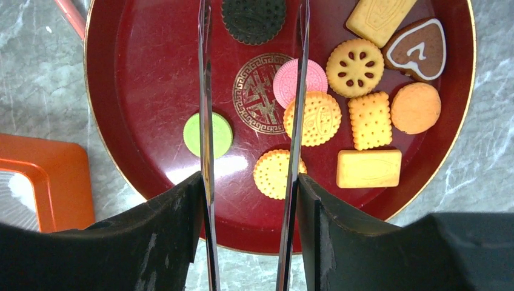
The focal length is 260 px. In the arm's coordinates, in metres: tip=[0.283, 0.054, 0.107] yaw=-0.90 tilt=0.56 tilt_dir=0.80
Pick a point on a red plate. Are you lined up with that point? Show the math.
Red plate: at (142, 54)
Where the gripper would land: (264, 132)
Error right in the image ~ -0.105 m
Error up in the image ~ 0.068 m
Image right, in the arm's axes = (cos(yaw), sin(yaw)) = (cos(-0.90), sin(-0.90)) = (0.622, -0.783)
Image up, in the arm's axes = (-sin(yaw), cos(yaw)) = (0.783, 0.622)
Move = error right * image right + error up * image up = -0.105 * (0.622, -0.783) + 0.068 * (0.783, 0.622) = (-0.012, 0.125) m
Goal = tip + move = (0.283, 0.054) + (-0.012, 0.125) = (0.271, 0.179) m
Length of the move = sqrt((-0.012)**2 + 0.125**2) = 0.126 m
Lined up (within 0.02 m)? 0.126 >= 0.02, so no
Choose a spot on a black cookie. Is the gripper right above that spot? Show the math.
Black cookie: at (254, 17)
Where the gripper would land: (264, 132)
Error right in the image ~ -0.008 m
Error up in the image ~ 0.094 m
Image right, in the arm's axes = (cos(yaw), sin(yaw)) = (cos(-0.90), sin(-0.90)) = (0.622, -0.783)
Image up, in the arm's axes = (-sin(yaw), cos(yaw)) = (0.783, 0.622)
Move = error right * image right + error up * image up = -0.008 * (0.622, -0.783) + 0.094 * (0.783, 0.622) = (0.069, 0.065) m
Goal = tip + move = (0.283, 0.054) + (0.069, 0.065) = (0.352, 0.119) m
Length of the move = sqrt(0.069**2 + 0.065**2) = 0.095 m
Lined up (within 0.02 m)? 0.095 >= 0.02, so no
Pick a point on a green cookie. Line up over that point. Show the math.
Green cookie: at (222, 130)
Where the gripper would land: (264, 132)
Error right in the image ~ -0.037 m
Error up in the image ~ 0.004 m
Image right, in the arm's axes = (cos(yaw), sin(yaw)) = (cos(-0.90), sin(-0.90)) = (0.622, -0.783)
Image up, in the arm's axes = (-sin(yaw), cos(yaw)) = (0.783, 0.622)
Move = error right * image right + error up * image up = -0.037 * (0.622, -0.783) + 0.004 * (0.783, 0.622) = (-0.020, 0.031) m
Goal = tip + move = (0.283, 0.054) + (-0.020, 0.031) = (0.263, 0.085) m
Length of the move = sqrt((-0.020)**2 + 0.031**2) = 0.037 m
Lined up before the move (within 0.02 m)? 0.037 >= 0.02, so no
